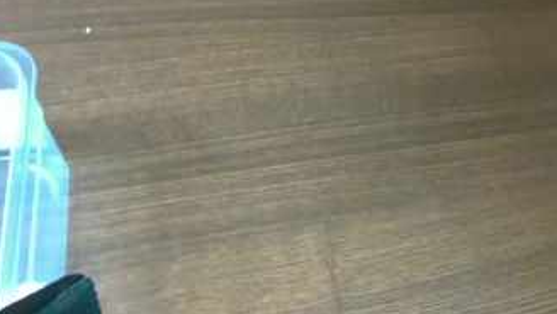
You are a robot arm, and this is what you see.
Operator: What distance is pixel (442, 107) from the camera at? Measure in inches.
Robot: The distance from the camera to pixel (442, 107) is 15.5 in.
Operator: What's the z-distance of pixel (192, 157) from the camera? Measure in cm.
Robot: From the lens, pixel (192, 157) is about 37.2 cm away.
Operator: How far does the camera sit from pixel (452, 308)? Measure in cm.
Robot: The estimated depth of pixel (452, 308) from the camera is 32.9 cm.
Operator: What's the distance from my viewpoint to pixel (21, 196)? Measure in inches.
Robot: The estimated depth of pixel (21, 196) from the camera is 10.0 in.
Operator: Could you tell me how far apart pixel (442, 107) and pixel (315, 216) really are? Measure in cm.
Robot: Straight-line distance, pixel (442, 107) to pixel (315, 216): 12.8 cm.
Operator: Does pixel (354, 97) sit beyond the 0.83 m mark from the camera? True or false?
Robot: false
